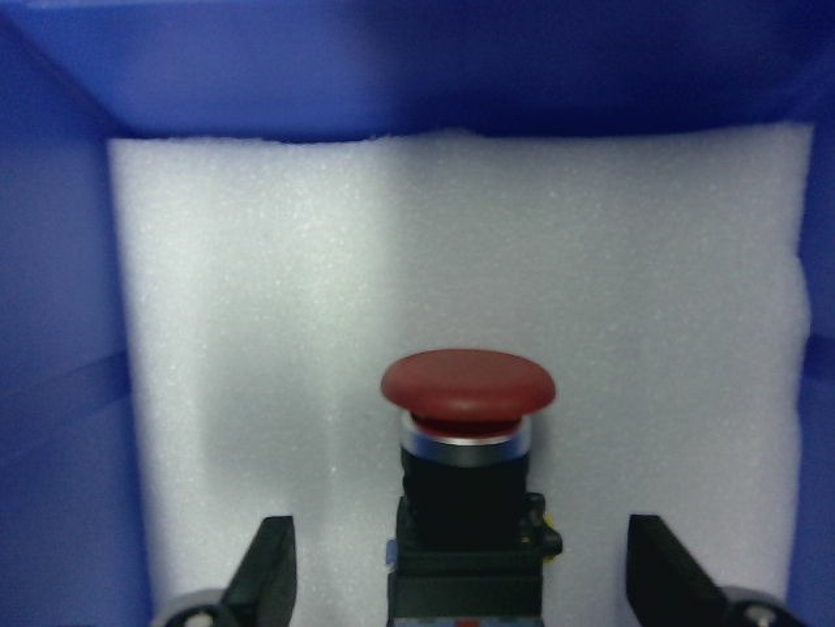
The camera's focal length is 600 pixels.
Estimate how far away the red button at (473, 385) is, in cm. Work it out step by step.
True size ~ 4.0 cm
Edges: (381, 385), (555, 385)
Size in pixels = 555 - 381 = 174 px
Distance from the camera = focal length * true size / size in pixels = 600 * 4.0 / 174 = 13.8 cm
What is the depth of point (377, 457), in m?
0.161
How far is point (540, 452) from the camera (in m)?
0.160
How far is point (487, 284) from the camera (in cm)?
15.4
